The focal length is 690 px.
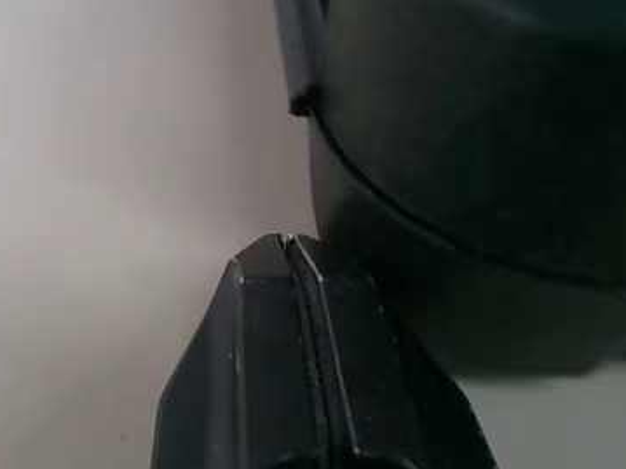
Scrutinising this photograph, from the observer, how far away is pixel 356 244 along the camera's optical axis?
0.272 ft

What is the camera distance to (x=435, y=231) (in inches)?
2.86

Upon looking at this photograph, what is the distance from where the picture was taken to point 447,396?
66 millimetres

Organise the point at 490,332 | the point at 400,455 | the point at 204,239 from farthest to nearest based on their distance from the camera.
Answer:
the point at 204,239 > the point at 490,332 > the point at 400,455

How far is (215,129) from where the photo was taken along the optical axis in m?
0.121

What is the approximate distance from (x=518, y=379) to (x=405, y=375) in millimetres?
31

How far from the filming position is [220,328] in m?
0.069

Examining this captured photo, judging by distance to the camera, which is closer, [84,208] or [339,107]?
[339,107]

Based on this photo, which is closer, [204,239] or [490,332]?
[490,332]

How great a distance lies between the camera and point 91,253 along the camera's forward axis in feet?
0.340

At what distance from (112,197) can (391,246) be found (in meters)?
0.053

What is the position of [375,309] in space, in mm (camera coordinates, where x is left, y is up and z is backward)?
(-6, -8, -72)

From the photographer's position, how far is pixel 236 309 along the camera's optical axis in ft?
0.228

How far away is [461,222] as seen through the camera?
7.0cm

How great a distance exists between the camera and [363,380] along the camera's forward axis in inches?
2.53

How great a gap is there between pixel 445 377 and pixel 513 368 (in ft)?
0.081

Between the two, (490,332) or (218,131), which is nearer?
(490,332)

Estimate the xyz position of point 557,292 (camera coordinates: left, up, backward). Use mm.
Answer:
(-25, -6, -73)

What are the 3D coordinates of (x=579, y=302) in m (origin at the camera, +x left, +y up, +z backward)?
(-0.027, -0.007, -0.074)

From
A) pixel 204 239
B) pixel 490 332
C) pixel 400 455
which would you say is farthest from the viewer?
pixel 204 239

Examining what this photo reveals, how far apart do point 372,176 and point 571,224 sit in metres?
0.020
